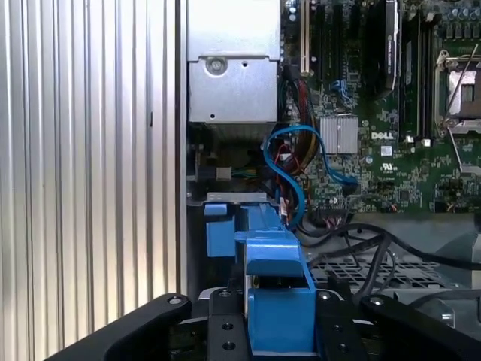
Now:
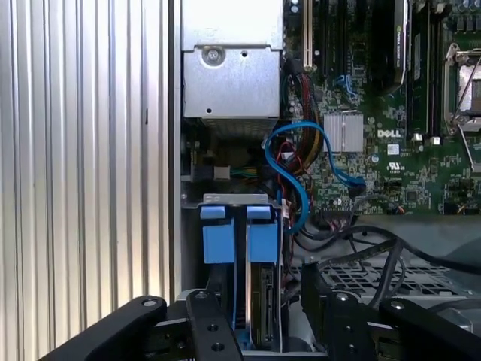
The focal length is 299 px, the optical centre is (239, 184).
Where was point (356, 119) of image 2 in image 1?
[351, 122]
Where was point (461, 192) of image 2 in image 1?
[451, 191]
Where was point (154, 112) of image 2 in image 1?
[158, 115]
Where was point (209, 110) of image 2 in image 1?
[212, 116]
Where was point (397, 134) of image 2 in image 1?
[390, 137]
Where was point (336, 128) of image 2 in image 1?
[332, 131]
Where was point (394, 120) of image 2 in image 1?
[387, 123]
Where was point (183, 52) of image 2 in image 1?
[189, 62]
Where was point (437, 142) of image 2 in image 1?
[428, 144]
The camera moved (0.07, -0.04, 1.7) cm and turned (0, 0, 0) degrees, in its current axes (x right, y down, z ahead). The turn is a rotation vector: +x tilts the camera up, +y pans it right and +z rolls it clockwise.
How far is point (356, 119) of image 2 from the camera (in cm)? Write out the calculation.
In image 1: (351, 122)
Lens distortion: small
With the camera's turn undone = (351, 122) rotated by (0, 0, 0) degrees = (351, 122)
Shift in x = 351 − 356 = -5 px, too small to triangulate
Depth ≈ 32.6 cm
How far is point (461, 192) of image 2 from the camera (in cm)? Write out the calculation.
In image 1: (451, 191)
Lens distortion: small
With the camera's turn undone = (451, 191) rotated by (0, 0, 0) degrees = (451, 191)
Shift in x = 451 − 461 = -10 px
Pixels from centre = 451 − 239 = 212 px
Depth = (focal length × move right − pixels from centre × move ahead) / shift = (299 × 0.07 − 212 × 1.7) / (-10) = (20.93 − 360.4) / (-10) = -339.47 / (-10) = 33.9 cm
